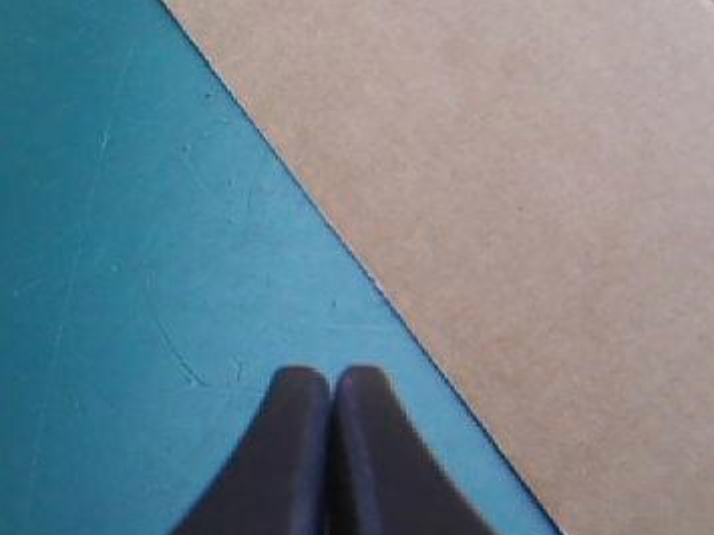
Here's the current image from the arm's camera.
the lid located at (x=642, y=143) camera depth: 24 centimetres
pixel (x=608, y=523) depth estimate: 22 centimetres
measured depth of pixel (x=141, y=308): 23 centimetres
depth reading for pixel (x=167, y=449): 23 centimetres
